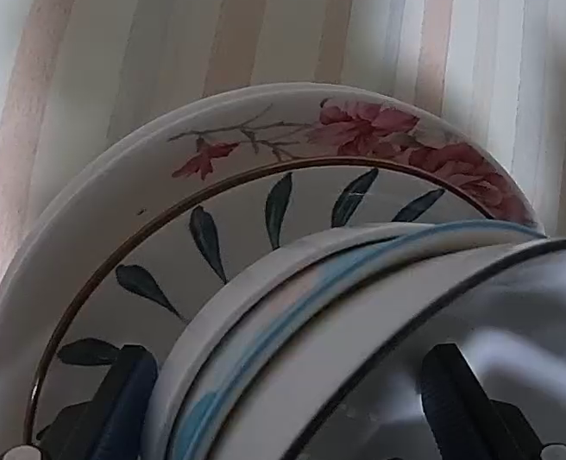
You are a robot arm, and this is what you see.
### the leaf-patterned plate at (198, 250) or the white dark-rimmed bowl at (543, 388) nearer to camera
The white dark-rimmed bowl.

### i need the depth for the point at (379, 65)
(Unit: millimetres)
~202 millimetres.

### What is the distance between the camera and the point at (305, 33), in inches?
~7.5 inches.

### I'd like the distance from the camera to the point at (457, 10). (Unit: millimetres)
~217 millimetres.

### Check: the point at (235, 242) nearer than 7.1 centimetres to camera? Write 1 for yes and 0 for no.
0

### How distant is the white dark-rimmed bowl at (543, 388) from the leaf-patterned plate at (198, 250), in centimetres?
~10.8 centimetres.

